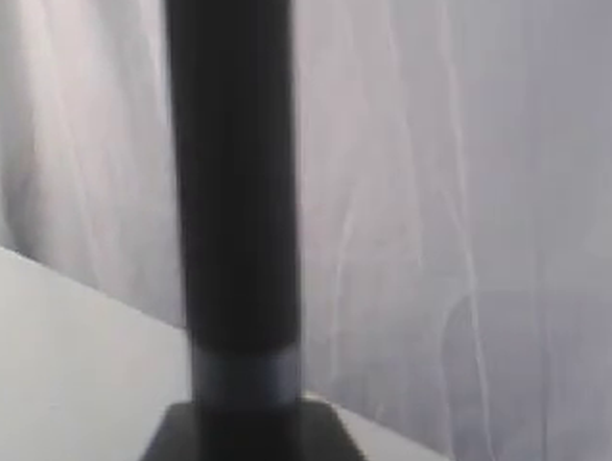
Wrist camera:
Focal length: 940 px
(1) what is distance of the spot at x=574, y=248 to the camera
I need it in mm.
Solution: 584 millimetres
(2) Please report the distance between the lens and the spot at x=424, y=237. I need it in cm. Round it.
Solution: 69 centimetres
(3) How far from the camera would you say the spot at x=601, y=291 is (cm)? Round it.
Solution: 58 centimetres
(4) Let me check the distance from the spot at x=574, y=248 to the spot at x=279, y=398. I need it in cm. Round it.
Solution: 51 centimetres
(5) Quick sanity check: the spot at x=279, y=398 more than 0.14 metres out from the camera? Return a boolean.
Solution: false
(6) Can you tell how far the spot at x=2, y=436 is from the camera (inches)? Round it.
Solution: 27 inches
